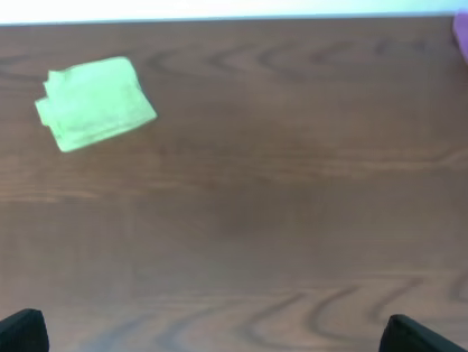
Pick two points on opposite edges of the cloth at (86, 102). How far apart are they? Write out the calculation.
Real size ≈ 16.5 cm
Edge pixels: (40, 118), (138, 84)
Apparent size = √((138 − 40)² + (118 − 84)²) = 104 px
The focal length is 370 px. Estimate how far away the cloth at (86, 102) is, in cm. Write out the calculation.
Distance = focal length × real size / apparent size = 370 × 16.5 / 104 = 58.7 cm
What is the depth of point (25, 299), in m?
0.500
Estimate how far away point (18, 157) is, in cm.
57.1
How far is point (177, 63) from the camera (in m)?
0.660
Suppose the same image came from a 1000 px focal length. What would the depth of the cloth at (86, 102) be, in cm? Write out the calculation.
Distance = focal length × real size / apparent size = 1000 × 16.5 / 104 = 158.7 cm
